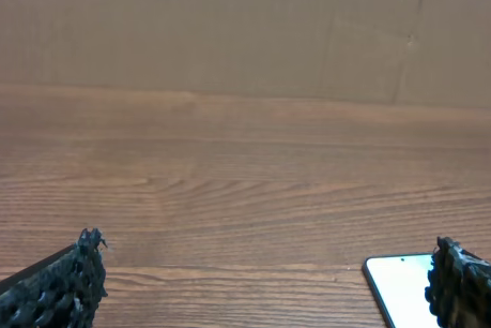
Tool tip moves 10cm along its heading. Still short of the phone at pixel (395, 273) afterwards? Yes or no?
Yes
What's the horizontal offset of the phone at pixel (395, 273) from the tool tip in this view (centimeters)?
10.7cm right
